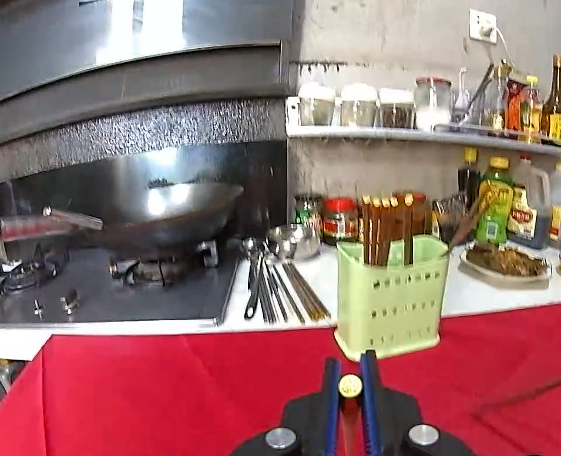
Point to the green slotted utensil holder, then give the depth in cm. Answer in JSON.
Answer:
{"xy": [392, 305], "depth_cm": 42.9}

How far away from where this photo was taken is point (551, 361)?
0.379m

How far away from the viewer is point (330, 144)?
0.902m

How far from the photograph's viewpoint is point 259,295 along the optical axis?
652 millimetres

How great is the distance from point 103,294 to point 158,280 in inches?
4.77

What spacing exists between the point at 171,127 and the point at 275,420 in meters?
0.760

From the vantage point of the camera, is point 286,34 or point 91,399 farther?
point 286,34

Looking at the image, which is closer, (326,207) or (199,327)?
(199,327)

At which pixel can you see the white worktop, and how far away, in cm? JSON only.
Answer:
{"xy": [494, 296], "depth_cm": 59.1}

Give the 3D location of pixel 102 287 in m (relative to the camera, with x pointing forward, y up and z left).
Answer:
(0.704, -0.110, 0.385)

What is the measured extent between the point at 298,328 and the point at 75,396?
13.47 inches

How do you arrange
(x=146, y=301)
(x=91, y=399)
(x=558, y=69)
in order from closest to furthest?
(x=91, y=399)
(x=146, y=301)
(x=558, y=69)

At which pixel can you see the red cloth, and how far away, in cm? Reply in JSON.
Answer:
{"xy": [159, 413], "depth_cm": 36.2}

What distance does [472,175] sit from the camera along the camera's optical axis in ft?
2.853

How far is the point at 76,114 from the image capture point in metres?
0.829

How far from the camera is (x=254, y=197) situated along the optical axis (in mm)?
932

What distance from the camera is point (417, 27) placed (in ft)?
2.650

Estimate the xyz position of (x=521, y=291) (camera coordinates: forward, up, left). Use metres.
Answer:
(0.600, -0.115, -0.476)

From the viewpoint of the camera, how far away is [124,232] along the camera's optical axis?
0.577 meters

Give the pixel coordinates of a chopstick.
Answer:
[350,385]

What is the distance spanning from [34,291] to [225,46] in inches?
27.89
